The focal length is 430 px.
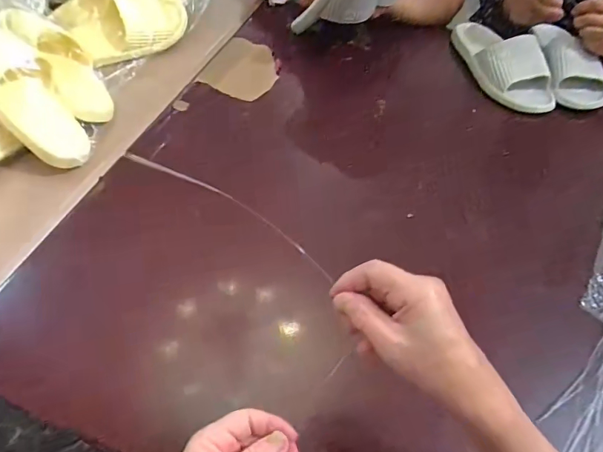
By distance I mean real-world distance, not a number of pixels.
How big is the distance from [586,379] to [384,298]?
1.103 ft

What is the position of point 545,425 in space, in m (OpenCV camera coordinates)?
(0.265, 0.217, 0.464)

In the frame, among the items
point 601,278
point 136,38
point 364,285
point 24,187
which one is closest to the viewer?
point 364,285

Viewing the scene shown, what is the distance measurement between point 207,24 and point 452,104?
568 mm

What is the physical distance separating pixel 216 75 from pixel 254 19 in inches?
10.49

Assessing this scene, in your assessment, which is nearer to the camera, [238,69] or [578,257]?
[578,257]

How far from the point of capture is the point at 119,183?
87.2 cm

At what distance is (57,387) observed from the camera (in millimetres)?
1130

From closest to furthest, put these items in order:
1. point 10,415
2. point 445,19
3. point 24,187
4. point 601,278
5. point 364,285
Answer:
point 364,285
point 601,278
point 24,187
point 445,19
point 10,415

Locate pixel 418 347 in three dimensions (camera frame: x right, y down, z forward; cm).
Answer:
(7.8, 8.0, 28.4)

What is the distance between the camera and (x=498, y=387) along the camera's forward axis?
0.300 meters

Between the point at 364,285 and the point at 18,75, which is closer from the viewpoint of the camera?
the point at 364,285

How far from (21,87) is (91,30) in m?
0.281

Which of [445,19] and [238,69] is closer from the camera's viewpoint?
[238,69]

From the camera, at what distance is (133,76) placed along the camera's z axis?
31.83 inches

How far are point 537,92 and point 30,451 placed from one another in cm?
141.3

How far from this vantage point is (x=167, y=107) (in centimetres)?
76.5

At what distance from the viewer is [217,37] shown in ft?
3.123

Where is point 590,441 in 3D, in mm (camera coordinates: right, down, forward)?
(301, 225, 444)

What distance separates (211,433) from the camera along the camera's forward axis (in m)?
0.328

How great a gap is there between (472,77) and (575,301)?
49.7 centimetres

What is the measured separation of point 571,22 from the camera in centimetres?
80.0

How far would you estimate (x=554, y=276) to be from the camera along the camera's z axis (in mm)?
577
